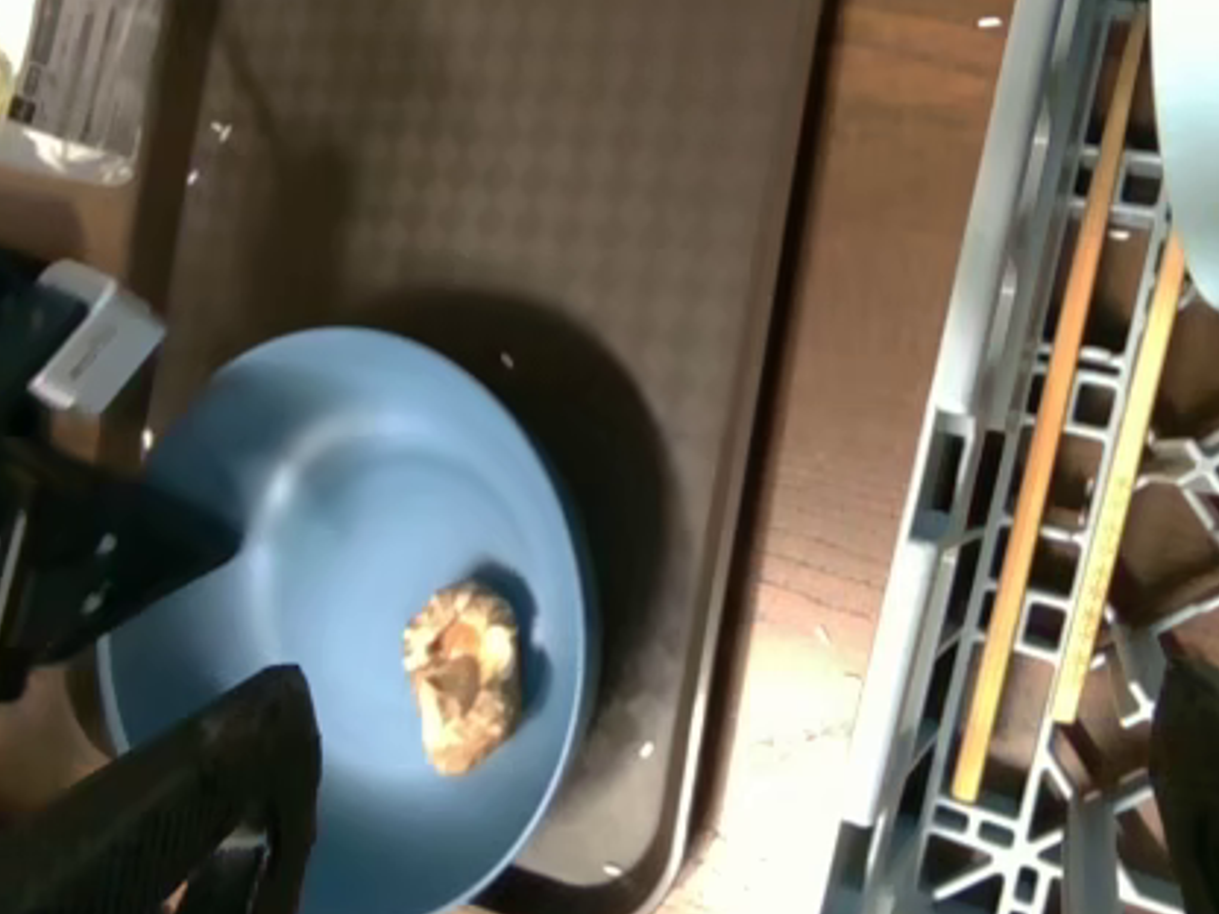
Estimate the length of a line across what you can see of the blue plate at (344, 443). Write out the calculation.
Real size: about 19.3 cm
Edges: (162, 437), (549, 799)
Size in pixels = sqrt((549 - 162)^2 + (799 - 437)^2) = 530 px
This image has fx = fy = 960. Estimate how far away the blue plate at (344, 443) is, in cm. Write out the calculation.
Depth = focal length * real size / size in pixels = 960 * 19.3 / 530 = 35.0 cm
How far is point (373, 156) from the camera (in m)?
0.387
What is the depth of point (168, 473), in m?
0.346
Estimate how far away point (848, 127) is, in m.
0.324
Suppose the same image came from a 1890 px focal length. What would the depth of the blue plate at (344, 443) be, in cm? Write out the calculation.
Depth = focal length * real size / size in pixels = 1890 * 19.3 / 530 = 68.8 cm
